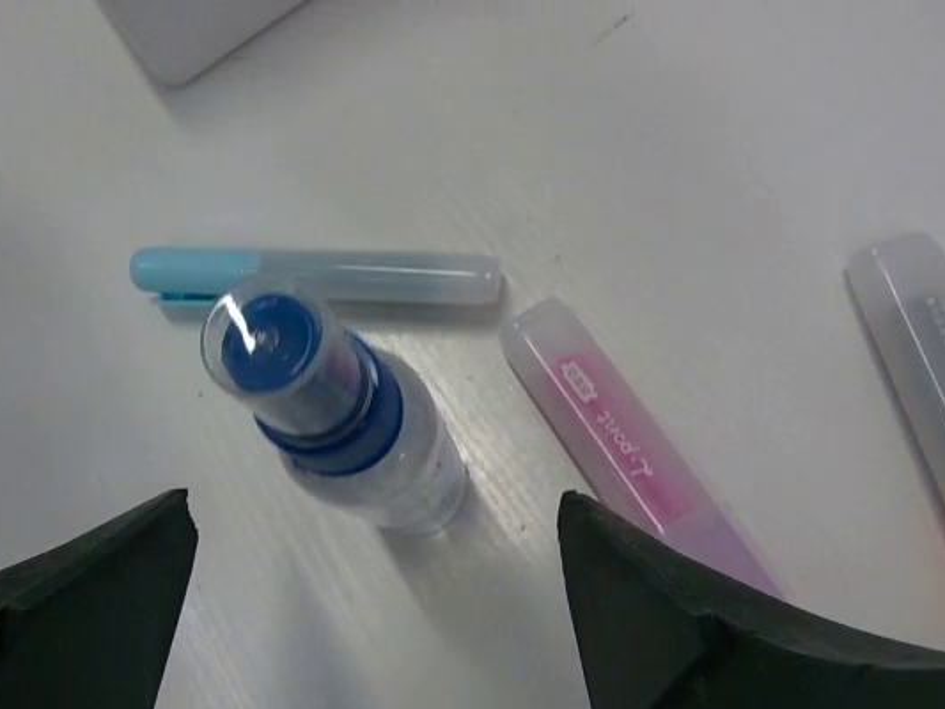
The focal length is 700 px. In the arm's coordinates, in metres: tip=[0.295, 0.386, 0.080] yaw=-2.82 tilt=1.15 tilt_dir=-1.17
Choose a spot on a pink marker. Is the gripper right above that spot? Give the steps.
Pink marker: at (626, 459)
Spot straight below the gripper: (372, 509)
Error right in the image ≈ 0.060 m
Error up in the image ≈ 0.018 m
Image right, in the arm's axes = (cos(yaw), sin(yaw)) = (cos(-2.82), sin(-2.82)) = (-0.949, -0.316)
Image up, in the arm's axes = (-sin(yaw), cos(yaw)) = (0.316, -0.949)
Move = error right × image right + error up × image up = 0.060 × (-0.949, -0.316) + 0.018 × (0.316, -0.949) = (-0.051, -0.036) m
Goal = tip + move = (0.295, 0.386) + (-0.051, -0.036) = (0.244, 0.350) m
Length of the move = √((-0.051)² + (-0.036)²) = 0.062 m
Lined up (within 0.02 m)? 0.062 ≥ 0.02, so no
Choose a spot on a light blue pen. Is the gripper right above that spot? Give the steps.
Light blue pen: at (185, 275)
Spot straight below the gripper: (372, 509)
Error right in the image ≈ -0.070 m
Error up in the image ≈ 0.080 m
Image right, in the arm's axes = (cos(yaw), sin(yaw)) = (cos(-2.82), sin(-2.82)) = (-0.949, -0.316)
Image up, in the arm's axes = (-sin(yaw), cos(yaw)) = (0.316, -0.949)
Move = error right × image right + error up × image up = -0.070 × (-0.949, -0.316) + 0.080 × (0.316, -0.949) = (0.092, -0.054) m
Goal = tip + move = (0.295, 0.386) + (0.092, -0.054) = (0.387, 0.332) m
Length of the move = √(0.092² + (-0.054)²) = 0.107 m
Lined up (within 0.02 m)? 0.107 ≥ 0.02, so no
